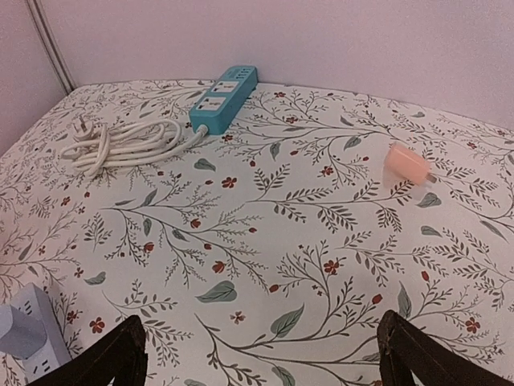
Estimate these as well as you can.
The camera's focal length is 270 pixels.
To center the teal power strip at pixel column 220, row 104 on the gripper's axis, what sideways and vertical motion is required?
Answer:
5.1 cm left / 4.5 cm up
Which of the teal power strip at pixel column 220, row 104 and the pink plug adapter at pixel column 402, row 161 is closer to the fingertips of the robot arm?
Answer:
pink plug adapter
